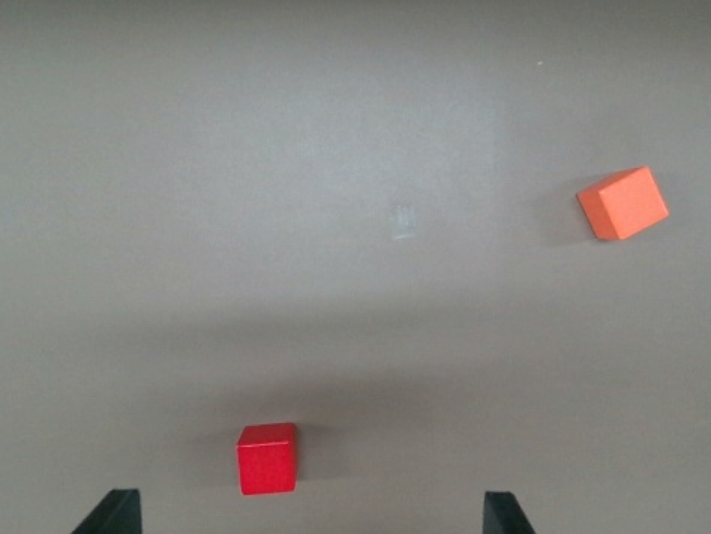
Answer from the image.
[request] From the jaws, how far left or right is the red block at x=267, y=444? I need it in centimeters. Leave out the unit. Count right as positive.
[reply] -6.5
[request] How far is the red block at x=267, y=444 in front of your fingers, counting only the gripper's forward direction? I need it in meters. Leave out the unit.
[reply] 0.346
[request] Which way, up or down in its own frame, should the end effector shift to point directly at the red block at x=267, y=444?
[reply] down
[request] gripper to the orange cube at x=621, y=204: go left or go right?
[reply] right
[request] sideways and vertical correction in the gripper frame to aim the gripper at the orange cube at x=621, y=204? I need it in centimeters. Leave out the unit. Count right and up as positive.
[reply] [24.8, 10.3]
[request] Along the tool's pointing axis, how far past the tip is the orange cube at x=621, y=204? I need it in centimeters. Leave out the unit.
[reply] 35.6
